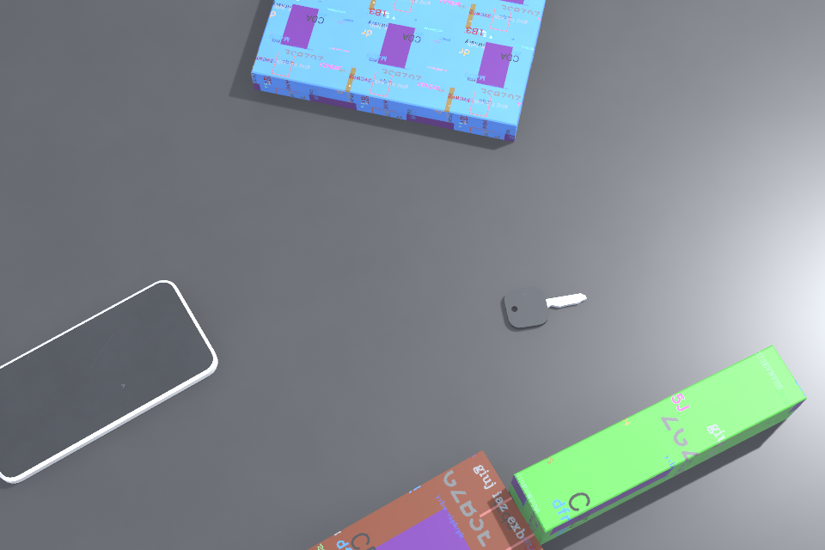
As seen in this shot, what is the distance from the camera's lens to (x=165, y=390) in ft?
2.591

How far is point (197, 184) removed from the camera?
2.798ft

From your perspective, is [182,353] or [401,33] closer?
[182,353]

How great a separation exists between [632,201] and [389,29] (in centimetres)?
20.1

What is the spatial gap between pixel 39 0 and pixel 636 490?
1.752 feet

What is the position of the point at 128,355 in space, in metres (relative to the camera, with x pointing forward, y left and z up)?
(0.798, 0.177, -0.050)

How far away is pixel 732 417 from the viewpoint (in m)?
0.747

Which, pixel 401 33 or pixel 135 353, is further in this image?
pixel 401 33

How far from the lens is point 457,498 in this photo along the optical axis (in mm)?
753

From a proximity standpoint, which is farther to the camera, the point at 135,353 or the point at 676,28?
the point at 676,28

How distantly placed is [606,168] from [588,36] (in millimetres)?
104

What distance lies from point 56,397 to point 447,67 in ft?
1.089

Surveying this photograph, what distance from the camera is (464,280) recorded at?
2.711 feet

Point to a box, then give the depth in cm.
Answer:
(655,444), 74.1 cm

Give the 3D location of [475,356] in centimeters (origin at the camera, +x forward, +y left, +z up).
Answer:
(80.7, -4.0, -5.1)

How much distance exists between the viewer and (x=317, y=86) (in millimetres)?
856

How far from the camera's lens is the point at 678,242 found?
83.6 centimetres

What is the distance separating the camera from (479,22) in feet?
2.865

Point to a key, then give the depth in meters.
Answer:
(534, 306), 0.815 meters
